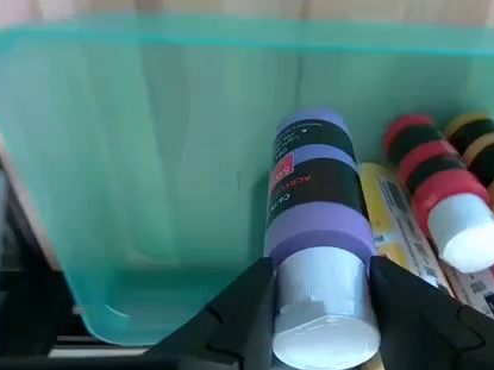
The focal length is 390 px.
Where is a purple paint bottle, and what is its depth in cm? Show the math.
Position in the image: (320, 244)
Edge pixels: (265, 245), (372, 235)
Size in the image = √((372 − 265)² + (245 − 235)²) = 107 px
True size ≈ 3.1 cm
Depth = focal length × true size / size in the image = 390 × 3.1 / 107 = 11.3 cm
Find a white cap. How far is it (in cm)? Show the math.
Position in the image: (325, 323)
Edge pixels: (279, 309), (371, 309)
Size in the image = 371 − 279 = 92 px
True size ≈ 2.3 cm
Depth = focal length × true size / size in the image = 390 × 2.3 / 92 = 9.7 cm
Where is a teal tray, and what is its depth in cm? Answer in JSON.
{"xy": [141, 101], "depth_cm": 21.6}
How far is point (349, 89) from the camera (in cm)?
21.7
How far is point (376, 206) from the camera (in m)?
0.203
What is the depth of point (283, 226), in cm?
11.1
